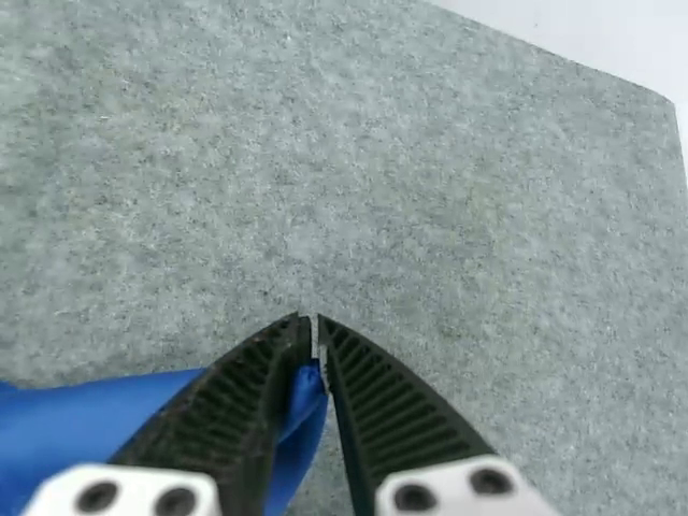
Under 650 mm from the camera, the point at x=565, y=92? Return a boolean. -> true
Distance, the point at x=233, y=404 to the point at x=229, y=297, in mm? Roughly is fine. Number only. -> 110
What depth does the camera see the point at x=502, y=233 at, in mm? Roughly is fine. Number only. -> 268
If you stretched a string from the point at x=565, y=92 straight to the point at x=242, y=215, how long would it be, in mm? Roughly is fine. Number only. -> 225
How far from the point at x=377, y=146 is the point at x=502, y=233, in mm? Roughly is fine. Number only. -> 84
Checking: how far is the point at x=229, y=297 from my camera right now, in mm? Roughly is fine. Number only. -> 206
